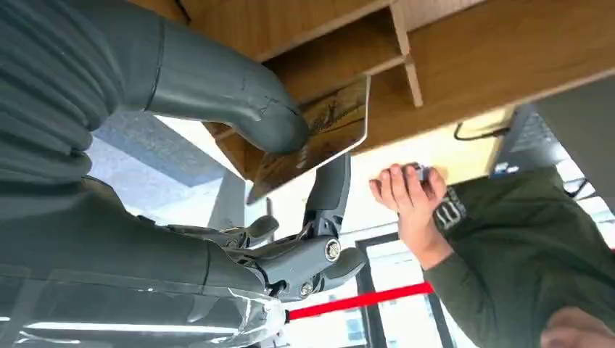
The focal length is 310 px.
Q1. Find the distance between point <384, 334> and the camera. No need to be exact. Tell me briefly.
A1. Estimated at 3.11 m.

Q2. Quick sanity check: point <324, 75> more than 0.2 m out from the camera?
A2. Nope.

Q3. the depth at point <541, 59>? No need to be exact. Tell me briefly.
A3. The camera is 0.14 m from point <541, 59>.

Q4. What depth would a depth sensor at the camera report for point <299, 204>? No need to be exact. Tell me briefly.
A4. I'd estimate 0.57 m.

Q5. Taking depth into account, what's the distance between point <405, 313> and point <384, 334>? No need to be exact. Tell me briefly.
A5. I'd say 0.30 m.

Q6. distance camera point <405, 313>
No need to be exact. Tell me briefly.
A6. Roughly 3.16 m.

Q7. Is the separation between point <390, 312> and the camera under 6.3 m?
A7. Yep.

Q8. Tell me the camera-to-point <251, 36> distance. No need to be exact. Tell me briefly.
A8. 0.15 m or so.

